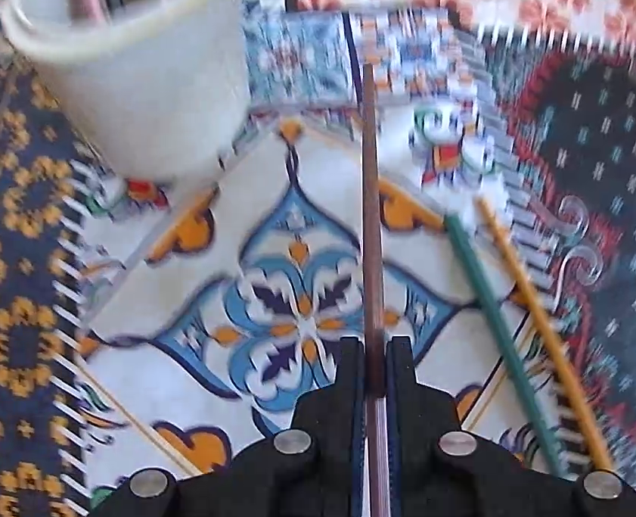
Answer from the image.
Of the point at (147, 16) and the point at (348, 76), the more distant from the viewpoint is the point at (348, 76).
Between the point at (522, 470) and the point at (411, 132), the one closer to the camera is the point at (522, 470).
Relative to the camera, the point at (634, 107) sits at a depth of 226 millimetres.
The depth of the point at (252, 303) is 183 millimetres.
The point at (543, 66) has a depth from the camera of 232 millimetres.
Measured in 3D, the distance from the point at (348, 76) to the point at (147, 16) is 127 millimetres.
